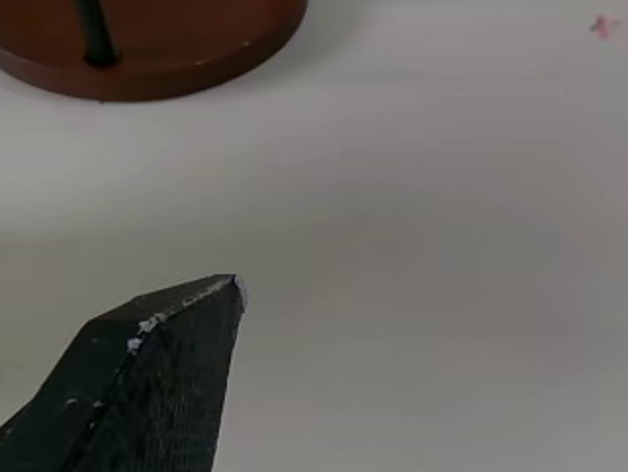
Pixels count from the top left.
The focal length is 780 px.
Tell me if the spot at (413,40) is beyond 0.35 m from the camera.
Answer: No
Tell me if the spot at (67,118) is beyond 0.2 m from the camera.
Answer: Yes
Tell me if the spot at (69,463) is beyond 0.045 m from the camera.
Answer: Yes
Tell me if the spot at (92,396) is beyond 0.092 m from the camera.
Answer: No
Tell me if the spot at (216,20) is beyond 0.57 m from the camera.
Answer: No
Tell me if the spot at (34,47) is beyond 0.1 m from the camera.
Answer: Yes
